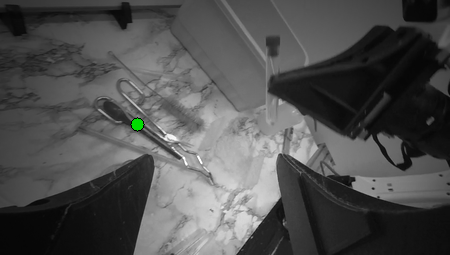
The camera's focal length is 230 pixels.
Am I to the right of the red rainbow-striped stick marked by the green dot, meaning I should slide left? yep
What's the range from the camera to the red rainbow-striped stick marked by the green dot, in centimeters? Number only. 34.9
